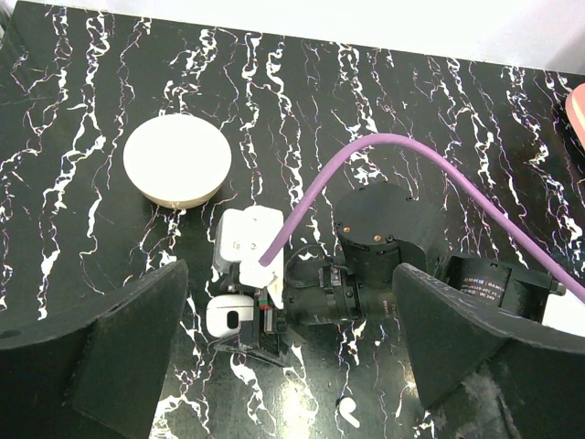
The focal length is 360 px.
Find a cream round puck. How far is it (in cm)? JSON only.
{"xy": [175, 160], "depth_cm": 40.0}
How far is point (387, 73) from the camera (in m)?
0.619
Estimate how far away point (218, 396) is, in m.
0.362
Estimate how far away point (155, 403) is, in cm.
11.8
